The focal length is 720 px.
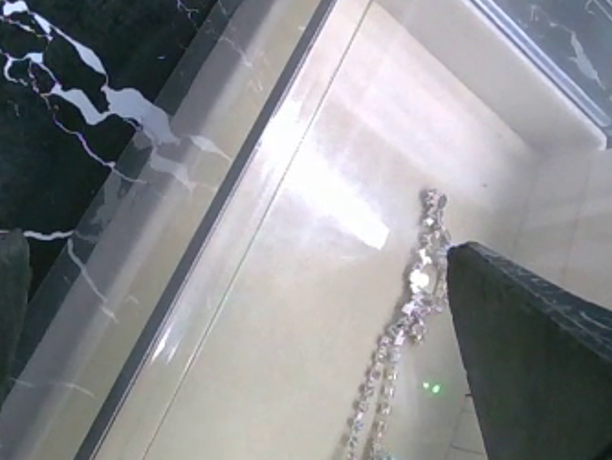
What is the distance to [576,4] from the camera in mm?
215

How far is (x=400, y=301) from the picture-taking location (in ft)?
0.760

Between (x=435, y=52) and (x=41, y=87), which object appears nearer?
(x=41, y=87)

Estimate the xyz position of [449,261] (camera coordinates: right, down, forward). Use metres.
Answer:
(0.031, 0.006, 0.157)

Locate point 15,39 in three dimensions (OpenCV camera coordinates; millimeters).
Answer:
(-90, -59, 211)

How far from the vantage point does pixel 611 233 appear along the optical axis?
238 mm

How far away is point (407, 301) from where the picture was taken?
23.3 centimetres

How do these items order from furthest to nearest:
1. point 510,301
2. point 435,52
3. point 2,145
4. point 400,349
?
point 435,52, point 400,349, point 2,145, point 510,301

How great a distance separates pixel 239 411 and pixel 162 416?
0.023 meters

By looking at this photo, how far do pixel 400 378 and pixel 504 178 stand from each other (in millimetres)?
86

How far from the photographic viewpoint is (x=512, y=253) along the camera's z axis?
26.1 cm

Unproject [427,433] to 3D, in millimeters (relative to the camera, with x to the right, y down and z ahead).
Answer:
(37, 62, 230)

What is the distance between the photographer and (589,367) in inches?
3.75

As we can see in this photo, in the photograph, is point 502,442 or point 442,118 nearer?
point 502,442

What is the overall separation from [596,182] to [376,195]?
0.081 meters

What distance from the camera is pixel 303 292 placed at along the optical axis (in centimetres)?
21.2

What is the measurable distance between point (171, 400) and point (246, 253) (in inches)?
1.69

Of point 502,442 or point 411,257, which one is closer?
point 502,442

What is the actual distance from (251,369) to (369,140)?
0.082 m

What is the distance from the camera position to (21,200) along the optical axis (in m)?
0.209

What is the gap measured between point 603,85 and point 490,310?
0.141 m

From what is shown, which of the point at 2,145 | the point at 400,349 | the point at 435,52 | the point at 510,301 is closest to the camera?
the point at 510,301

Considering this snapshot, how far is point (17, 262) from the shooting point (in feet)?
0.452
